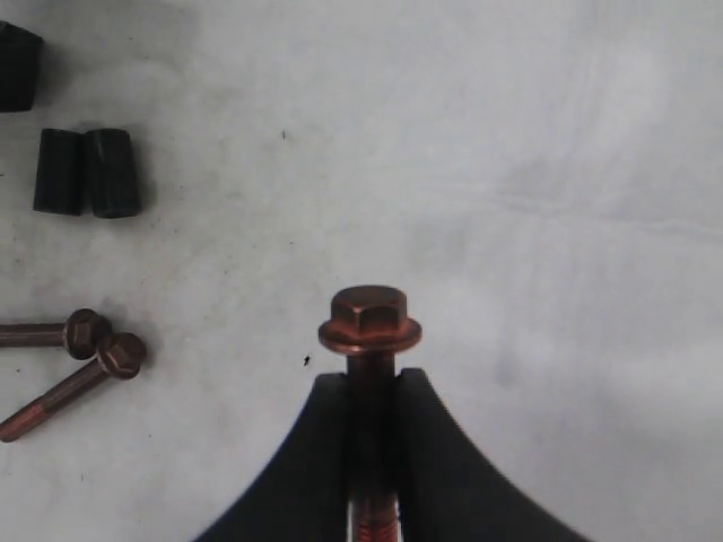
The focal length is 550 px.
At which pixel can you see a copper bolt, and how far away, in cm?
[369, 322], 9.6 cm

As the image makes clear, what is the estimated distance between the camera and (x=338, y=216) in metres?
0.22

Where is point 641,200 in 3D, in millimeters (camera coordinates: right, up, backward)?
(103, 18, -208)

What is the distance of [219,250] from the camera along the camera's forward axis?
0.755ft

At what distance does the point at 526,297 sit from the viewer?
214 mm

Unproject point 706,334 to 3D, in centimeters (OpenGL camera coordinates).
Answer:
(12.5, -3.2, -20.5)

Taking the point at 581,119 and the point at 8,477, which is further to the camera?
the point at 8,477

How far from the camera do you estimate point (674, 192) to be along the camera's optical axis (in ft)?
0.68

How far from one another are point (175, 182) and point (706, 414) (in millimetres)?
225

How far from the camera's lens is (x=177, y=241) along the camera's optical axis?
0.763 feet

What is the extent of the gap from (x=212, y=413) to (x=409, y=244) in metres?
0.11

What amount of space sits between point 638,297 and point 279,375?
14.3 cm

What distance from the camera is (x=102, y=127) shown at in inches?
9.31

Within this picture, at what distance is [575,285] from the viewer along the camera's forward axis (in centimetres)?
21.1

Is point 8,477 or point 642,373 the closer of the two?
point 642,373

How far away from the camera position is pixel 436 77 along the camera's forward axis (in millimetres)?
219

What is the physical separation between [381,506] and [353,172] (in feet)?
0.47
